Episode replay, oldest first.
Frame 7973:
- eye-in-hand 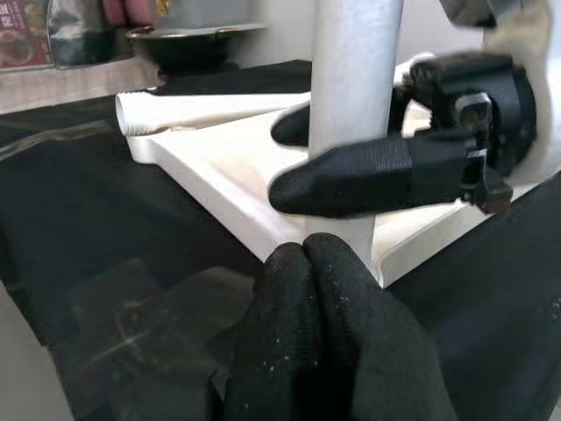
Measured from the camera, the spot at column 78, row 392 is 0.17 m away.
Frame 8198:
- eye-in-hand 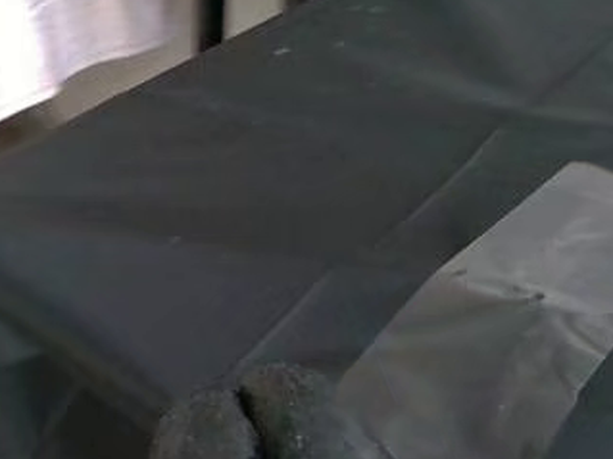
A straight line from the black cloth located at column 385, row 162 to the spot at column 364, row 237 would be 0.05 m long.
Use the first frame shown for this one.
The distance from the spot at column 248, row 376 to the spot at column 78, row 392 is 0.16 m.
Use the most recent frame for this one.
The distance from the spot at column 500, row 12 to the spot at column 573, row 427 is 0.28 m.
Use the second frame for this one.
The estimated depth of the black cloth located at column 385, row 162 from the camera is 0.33 m.
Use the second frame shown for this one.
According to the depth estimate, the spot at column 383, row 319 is 0.25 m from the camera.
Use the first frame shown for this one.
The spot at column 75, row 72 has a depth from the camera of 0.93 m.
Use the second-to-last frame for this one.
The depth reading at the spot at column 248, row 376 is 0.06 m.
